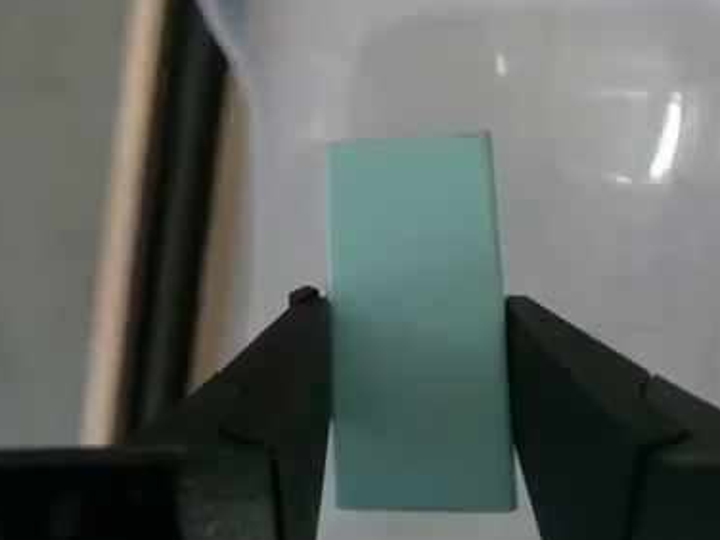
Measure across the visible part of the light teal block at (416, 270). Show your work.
Real span ≈ 5.9 cm
Edge pixels: (412, 139), (425, 512)
Apparent span = √((425 - 412)² + (512 - 139)²) = 373 px
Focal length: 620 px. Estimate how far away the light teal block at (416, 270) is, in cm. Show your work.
Depth = focal length · real span / apparent span = 620 · 5.9 / 373 = 9.8 cm
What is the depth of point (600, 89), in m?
0.19
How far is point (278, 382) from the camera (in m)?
0.07
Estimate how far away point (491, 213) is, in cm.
9.9
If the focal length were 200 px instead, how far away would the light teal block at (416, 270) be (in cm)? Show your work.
Depth = focal length · real span / apparent span = 200 · 5.9 / 373 = 3.2 cm
